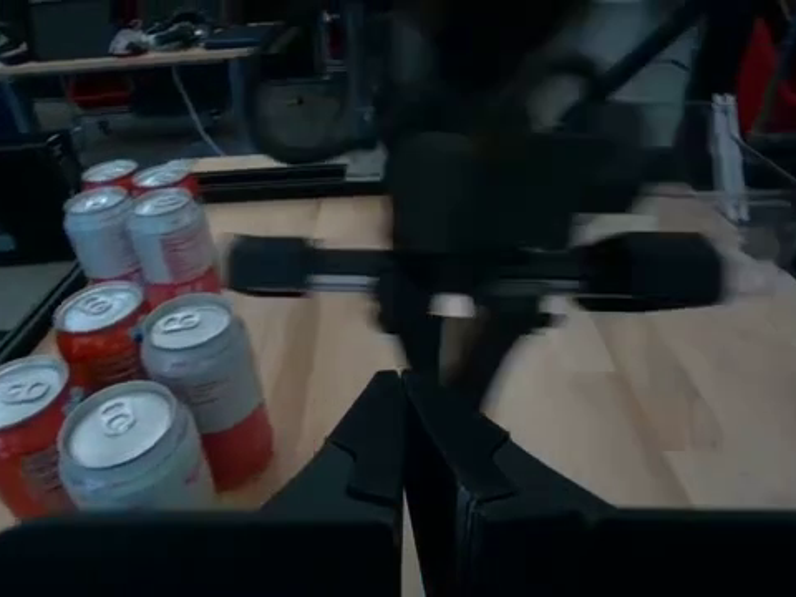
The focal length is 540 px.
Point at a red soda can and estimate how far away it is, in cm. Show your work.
Position in the image: (168, 231)
Opposite edges: (136, 253), (210, 235)
Size in pixels = √((210 − 136)² + (253 − 235)²) = 76 px
True size ≈ 6.6 cm
Depth = focal length × true size / size in pixels = 540 × 6.6 / 76 = 46.9 cm
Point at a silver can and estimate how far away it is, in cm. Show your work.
Position in the image: (131, 455)
Opposite edges: (58, 447), (199, 444)
Size in pixels = √((199 − 58)² + (447 − 444)²) = 141 px
True size ≈ 6.4 cm
Depth = focal length × true size / size in pixels = 540 × 6.4 / 141 = 24.5 cm
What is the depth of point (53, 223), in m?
2.455
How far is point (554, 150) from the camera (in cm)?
14.8
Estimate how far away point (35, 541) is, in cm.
3.5
